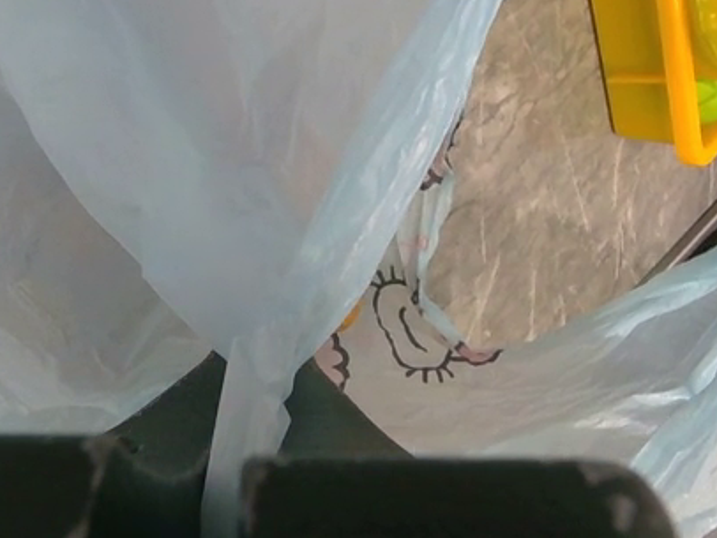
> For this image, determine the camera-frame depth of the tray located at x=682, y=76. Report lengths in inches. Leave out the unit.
16.1
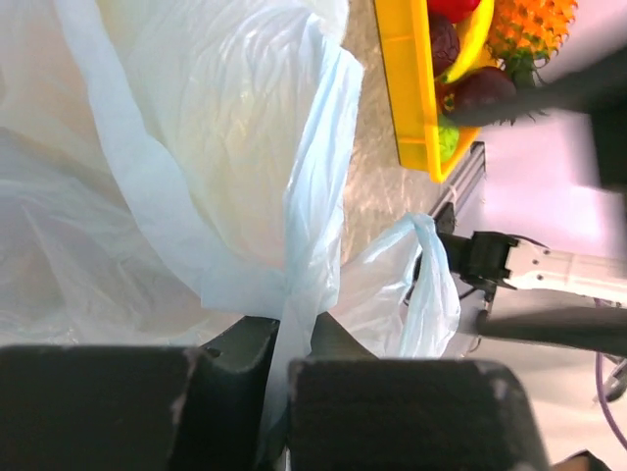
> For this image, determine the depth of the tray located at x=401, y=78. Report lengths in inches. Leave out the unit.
17.9
